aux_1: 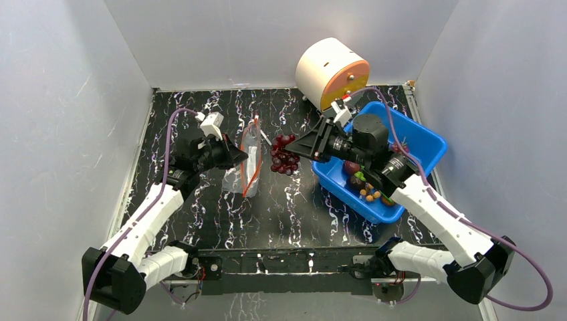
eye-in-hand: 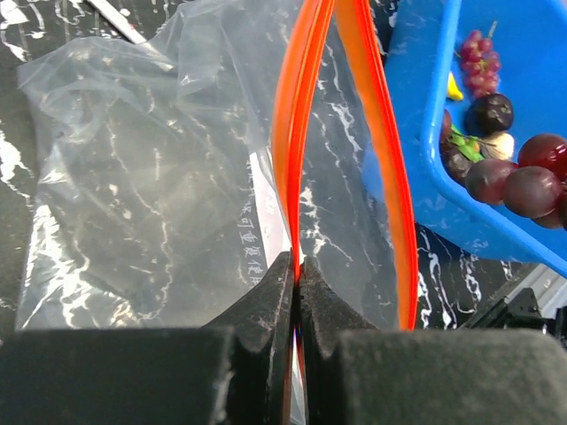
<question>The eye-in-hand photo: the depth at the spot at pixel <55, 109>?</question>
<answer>0.290 m</answer>
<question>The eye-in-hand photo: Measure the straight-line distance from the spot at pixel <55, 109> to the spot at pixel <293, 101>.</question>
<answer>0.245 m</answer>
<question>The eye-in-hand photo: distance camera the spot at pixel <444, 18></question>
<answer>0.366 m</answer>
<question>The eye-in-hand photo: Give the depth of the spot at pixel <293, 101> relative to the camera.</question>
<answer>0.119 m</answer>
